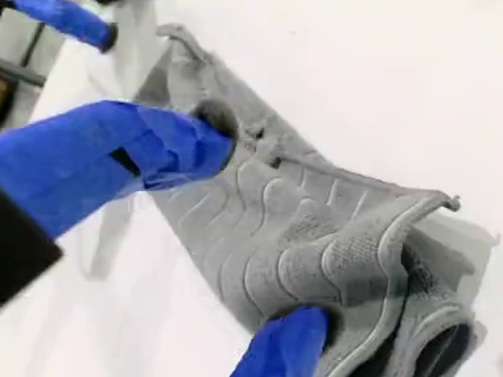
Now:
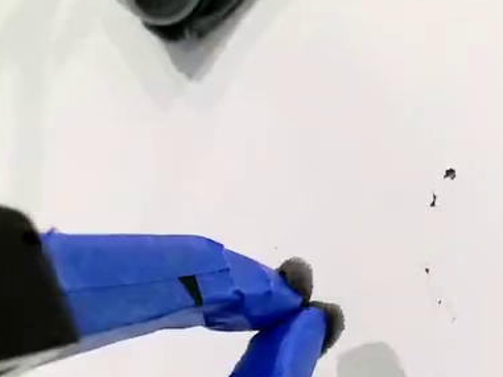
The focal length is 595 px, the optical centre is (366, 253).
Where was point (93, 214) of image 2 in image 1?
[213, 363]
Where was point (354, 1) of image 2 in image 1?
[403, 162]
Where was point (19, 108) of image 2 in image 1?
[102, 282]
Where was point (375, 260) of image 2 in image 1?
[487, 361]
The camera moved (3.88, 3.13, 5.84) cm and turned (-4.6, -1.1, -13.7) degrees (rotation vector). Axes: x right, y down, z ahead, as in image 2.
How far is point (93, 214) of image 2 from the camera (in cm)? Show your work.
In image 1: (213, 363)
Lens distortion: small
Corrected for the turn = (213, 363) rotated by (4.6, 1.1, 13.7) degrees = (211, 277)
Shift in x = 211 − 93 = 118 px
Pixels from centre = 211 − 366 = -155 px
Depth = (focal length × move right − pixels from centre × move ahead) / shift = (595 × 3.88 − (-155) × 5.84) / 118 = (2308.6 − (-905.2)) / 118 = 3213.8 / 118 = 27.2 cm
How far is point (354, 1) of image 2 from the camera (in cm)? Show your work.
In image 1: (403, 162)
Lens distortion: small
Corrected for the turn = (403, 162) rotated by (4.6, 1.1, 13.7) degrees = (442, 126)
Shift in y = 126 − 1 = 125 px
Pixels from centre = 126 − 253 = -127 px
Depth = (focal length × move down − pixels from centre × move ahead) / shift = (595 × 3.13 − (-127) × 5.84) / 125 = (1862.35 − (-741.68)) / 125 = 2604.03 / 125 = 20.8 cm
